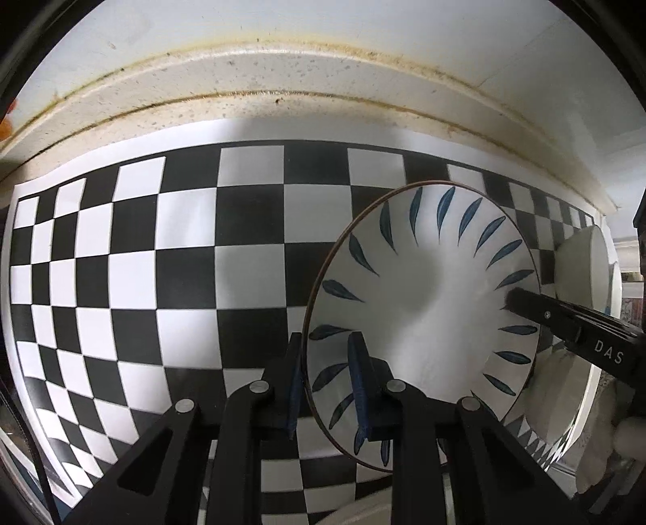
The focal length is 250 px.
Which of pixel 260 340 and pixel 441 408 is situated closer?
pixel 441 408

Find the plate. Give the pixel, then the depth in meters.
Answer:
[424,291], 0.145 meters

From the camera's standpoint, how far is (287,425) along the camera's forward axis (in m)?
0.065

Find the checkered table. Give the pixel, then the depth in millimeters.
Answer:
(161,283), 133 millimeters

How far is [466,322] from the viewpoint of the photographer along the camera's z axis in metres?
0.151

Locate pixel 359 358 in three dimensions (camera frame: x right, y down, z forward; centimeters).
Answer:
(1.4, 3.3, 9.2)

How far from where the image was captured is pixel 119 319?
12.5cm

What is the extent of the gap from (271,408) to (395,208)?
0.111 metres

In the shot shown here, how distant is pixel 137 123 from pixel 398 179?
211 millimetres

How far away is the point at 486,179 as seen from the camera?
17.7 cm

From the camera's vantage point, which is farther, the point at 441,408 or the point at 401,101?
the point at 401,101

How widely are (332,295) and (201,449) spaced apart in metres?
0.090

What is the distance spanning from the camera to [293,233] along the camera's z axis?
0.148 meters

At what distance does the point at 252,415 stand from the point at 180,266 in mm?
109

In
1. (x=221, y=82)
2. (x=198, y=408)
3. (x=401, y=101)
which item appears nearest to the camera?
(x=198, y=408)

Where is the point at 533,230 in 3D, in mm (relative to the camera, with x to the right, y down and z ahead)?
(219, -46, 189)

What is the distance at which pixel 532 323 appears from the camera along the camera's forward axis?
137 millimetres

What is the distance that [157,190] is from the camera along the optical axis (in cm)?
13.2

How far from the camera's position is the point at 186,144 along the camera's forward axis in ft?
0.445
